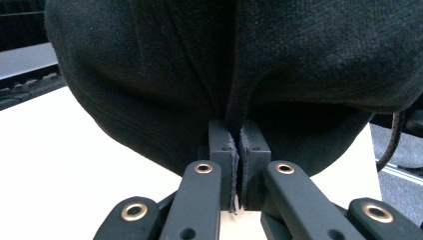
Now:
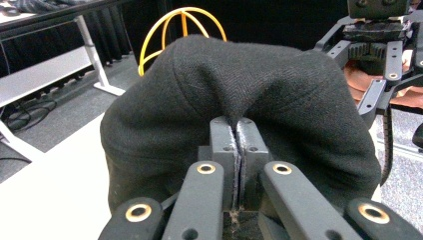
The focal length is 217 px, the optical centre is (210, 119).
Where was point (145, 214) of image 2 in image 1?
on the gripper
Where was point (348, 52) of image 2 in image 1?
out of view
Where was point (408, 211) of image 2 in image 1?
hidden
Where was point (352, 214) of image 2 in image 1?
on the gripper
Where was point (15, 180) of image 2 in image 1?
out of view
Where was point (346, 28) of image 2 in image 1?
out of view
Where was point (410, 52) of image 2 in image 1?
out of view
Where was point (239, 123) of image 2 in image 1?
moved
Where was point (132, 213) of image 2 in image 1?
on the gripper
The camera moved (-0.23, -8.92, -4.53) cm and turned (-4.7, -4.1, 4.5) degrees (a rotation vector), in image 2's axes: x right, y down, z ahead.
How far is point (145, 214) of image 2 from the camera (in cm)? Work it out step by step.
In image 1: it moves with the camera, so can't triangulate
Estimated depth ≈ 5.6 cm
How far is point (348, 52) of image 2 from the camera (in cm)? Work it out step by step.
In image 1: out of view, so can't triangulate
Estimated depth ≈ 21.3 cm
